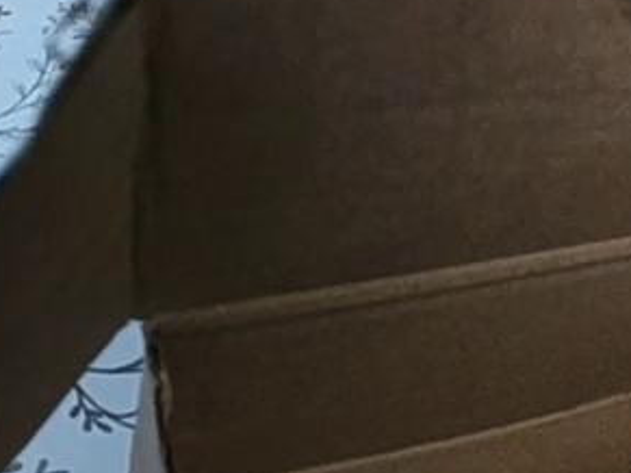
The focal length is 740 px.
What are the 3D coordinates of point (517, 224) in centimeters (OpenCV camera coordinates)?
(2.8, -0.1, 10.0)

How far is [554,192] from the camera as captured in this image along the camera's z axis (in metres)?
0.097

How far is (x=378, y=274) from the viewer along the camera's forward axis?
0.327 ft

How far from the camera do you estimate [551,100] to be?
3.18 inches

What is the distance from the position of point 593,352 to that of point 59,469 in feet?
0.455

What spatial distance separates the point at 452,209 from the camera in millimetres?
93

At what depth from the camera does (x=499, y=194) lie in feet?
0.306

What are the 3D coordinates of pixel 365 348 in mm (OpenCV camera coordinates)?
(8, 17, 115)

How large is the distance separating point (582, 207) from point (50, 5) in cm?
29.8

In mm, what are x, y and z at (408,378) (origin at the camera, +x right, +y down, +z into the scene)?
(17, 25, 128)

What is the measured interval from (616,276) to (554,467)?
7.9 cm

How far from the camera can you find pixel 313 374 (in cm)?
11.8

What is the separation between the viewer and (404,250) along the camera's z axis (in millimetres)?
97

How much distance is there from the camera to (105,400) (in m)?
0.204

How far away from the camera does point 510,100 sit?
7.9 cm
